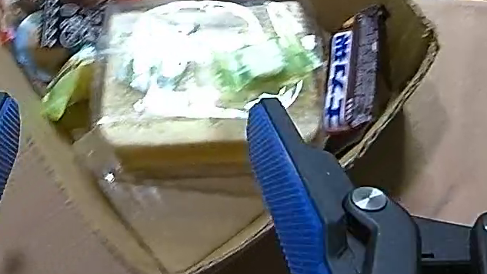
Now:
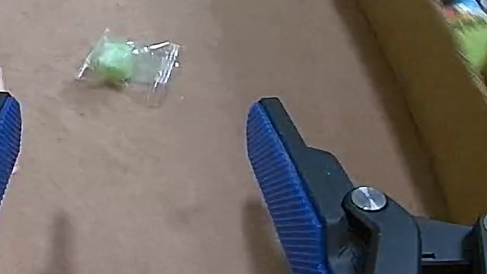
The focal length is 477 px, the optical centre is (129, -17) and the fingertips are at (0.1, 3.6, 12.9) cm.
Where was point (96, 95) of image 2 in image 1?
out of view
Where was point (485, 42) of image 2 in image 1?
[73, 82]
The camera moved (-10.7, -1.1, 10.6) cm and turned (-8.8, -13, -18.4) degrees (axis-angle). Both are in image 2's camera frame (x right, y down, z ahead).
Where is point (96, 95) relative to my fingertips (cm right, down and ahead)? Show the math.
Same point in image 1: out of view, so can't triangulate
Depth by eye ~ 18.6 cm
Right of the camera = (x - centre x) * depth / focal length = (96 - 129) * 18.6 / 477 = -1.3 cm
Down from the camera = (y - centre y) * depth / focal length = (95 - (-17)) * 18.6 / 477 = 4.4 cm
From the fingertips = (right, down, depth) - fingertips = (-1.3, 4.4, 18.6) - (0.1, 3.6, 12.9) = (-1.4, 0.8, 5.7) cm
Between the fingers? no
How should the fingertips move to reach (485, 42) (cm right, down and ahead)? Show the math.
Same point in image 1: (73, 82)
Lens distortion: too large to triangulate
Depth by eye ~ 13.4 cm
Right of the camera ~ 12.7 cm
Down from the camera ~ 2.1 cm
From the fingertips = (right, down, depth) - fingertips = (12.7, 2.1, 13.4) - (0.1, 3.6, 12.9) = (12.6, -1.5, 0.5) cm
Between the fingers? no
